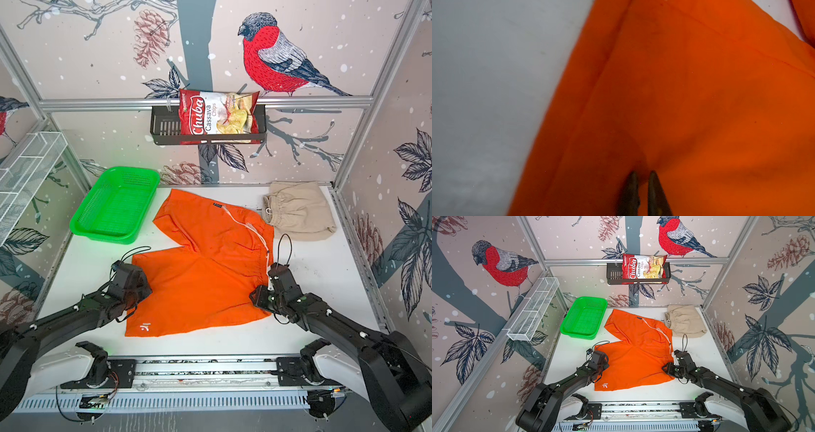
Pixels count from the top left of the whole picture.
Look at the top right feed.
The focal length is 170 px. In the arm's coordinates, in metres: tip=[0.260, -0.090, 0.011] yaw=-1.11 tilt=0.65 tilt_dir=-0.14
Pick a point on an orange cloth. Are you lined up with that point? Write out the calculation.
Orange cloth: pixel (713, 106)
Spot straight below the gripper: (640, 179)
Gap right in the picture ~ 0.052 m
Gap up in the picture ~ 0.038 m
Picture right, in the arm's axes = (cos(yaw), sin(yaw)) = (cos(-1.11), sin(-1.11)) = (0.445, -0.896)
Picture up, in the arm's axes = (-sin(yaw), cos(yaw)) = (0.896, 0.445)
Move = gap right * picture right + gap up * picture up = 0.052 * (0.445, -0.896) + 0.038 * (0.896, 0.445) = (0.057, -0.030) m
Goal = tip + move = (0.260, -0.090) + (0.057, -0.030) = (0.317, -0.120) m
Distance to move = sqrt(0.057**2 + (-0.030)**2) = 0.064 m
Lined up (within 0.02 m)? 0.064 >= 0.02, so no
